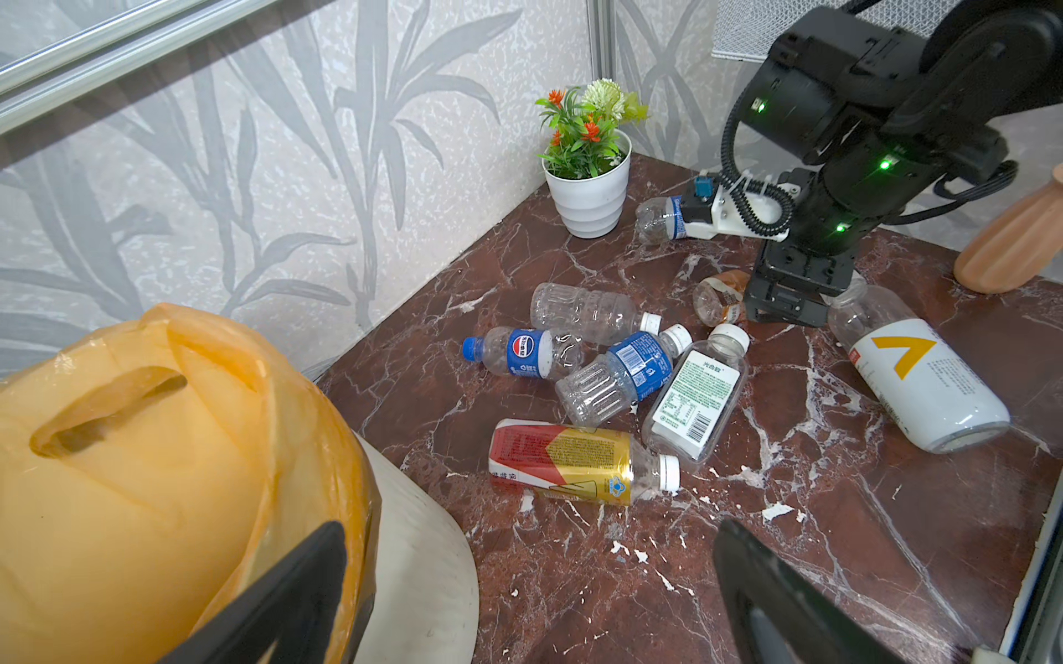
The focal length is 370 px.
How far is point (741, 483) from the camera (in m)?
0.371
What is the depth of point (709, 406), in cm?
38.0
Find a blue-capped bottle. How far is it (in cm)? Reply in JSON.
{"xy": [533, 353], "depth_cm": 44.7}
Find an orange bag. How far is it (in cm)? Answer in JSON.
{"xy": [179, 457], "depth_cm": 28.4}
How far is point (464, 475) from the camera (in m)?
0.439
